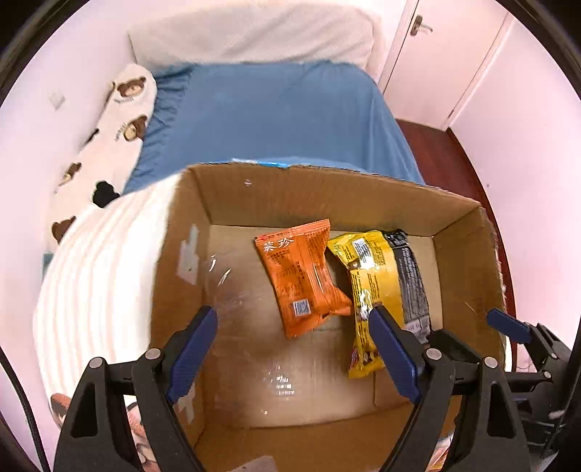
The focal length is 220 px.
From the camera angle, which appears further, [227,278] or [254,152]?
[254,152]

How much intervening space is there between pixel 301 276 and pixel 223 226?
0.349 feet

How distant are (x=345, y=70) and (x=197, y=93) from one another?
2.758 ft

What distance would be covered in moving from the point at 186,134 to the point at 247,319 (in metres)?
0.862

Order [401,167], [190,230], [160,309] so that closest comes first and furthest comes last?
[160,309]
[190,230]
[401,167]

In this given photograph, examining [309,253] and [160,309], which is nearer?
[160,309]

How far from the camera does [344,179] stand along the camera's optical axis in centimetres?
18.2

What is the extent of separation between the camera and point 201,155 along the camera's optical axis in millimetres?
742

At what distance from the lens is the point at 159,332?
0.125 metres

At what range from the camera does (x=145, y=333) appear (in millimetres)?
197

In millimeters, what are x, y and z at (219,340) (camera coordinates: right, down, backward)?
(-75, 99, -210)

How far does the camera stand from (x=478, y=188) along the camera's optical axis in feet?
4.559

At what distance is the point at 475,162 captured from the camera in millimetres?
1385

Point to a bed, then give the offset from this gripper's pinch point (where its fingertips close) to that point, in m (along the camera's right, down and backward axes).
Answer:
(276,120), offset (-0.062, -0.559, -0.698)

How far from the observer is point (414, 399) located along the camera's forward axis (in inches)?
2.20

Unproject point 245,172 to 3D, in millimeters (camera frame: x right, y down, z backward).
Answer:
(-37, -59, -171)

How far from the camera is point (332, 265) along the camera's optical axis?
0.807ft

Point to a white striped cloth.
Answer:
(94, 283)

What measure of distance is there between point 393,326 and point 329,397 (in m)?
0.182
